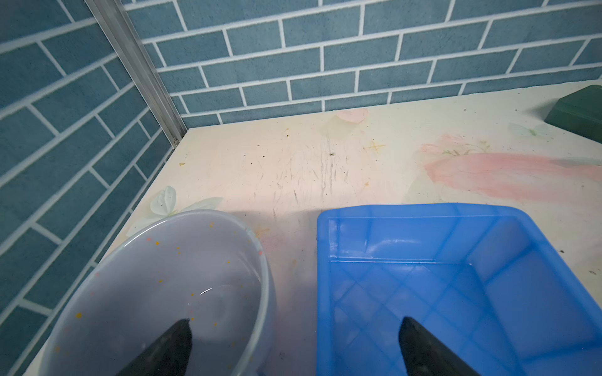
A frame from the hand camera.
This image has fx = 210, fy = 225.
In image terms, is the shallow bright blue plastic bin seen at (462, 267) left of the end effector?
no
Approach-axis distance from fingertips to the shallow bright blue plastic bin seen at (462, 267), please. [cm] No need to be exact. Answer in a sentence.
Looking down the gripper's axis, the fingertips are behind the shallow bright blue plastic bin seen at (462, 267) by 7 cm.
